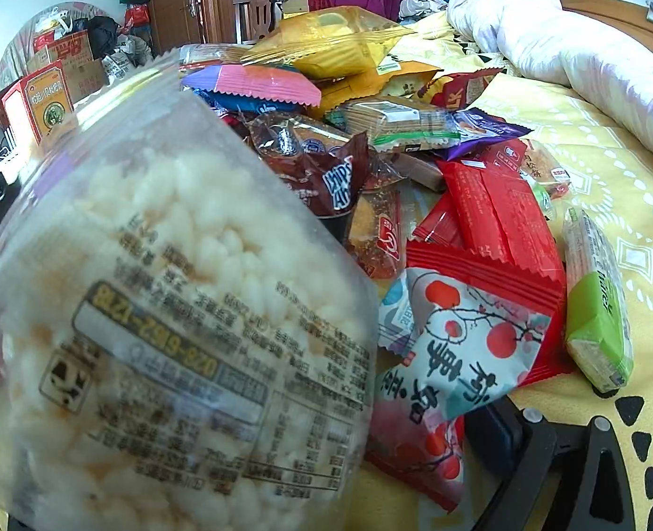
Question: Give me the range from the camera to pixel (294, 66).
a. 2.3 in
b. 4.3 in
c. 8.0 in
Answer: b

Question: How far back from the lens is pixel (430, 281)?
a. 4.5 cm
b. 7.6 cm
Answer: b

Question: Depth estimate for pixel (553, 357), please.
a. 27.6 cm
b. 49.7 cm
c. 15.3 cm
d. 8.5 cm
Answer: d

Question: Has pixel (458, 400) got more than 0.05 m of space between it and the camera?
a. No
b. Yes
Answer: b

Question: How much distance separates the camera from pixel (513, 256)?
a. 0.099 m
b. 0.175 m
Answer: a

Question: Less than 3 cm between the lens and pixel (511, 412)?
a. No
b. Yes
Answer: a

